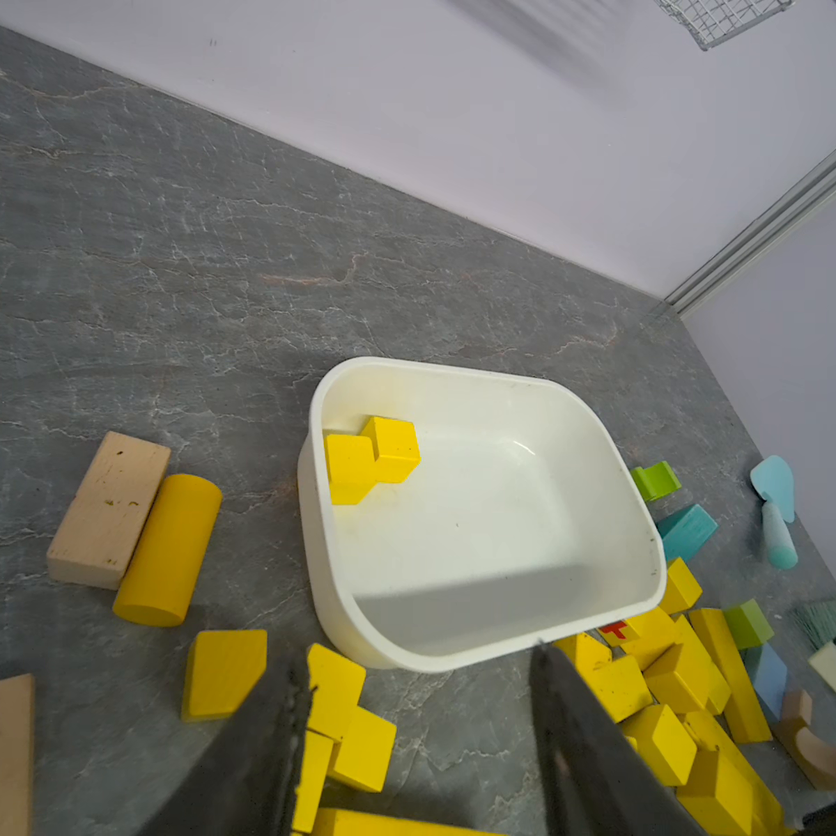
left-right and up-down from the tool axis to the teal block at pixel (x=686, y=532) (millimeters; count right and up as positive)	252, -196
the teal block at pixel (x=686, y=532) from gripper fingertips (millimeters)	418
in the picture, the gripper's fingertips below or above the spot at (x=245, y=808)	above
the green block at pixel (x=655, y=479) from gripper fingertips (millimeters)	442
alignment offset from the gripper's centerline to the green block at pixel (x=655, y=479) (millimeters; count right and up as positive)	243, -178
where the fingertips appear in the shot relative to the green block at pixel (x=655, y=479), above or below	below
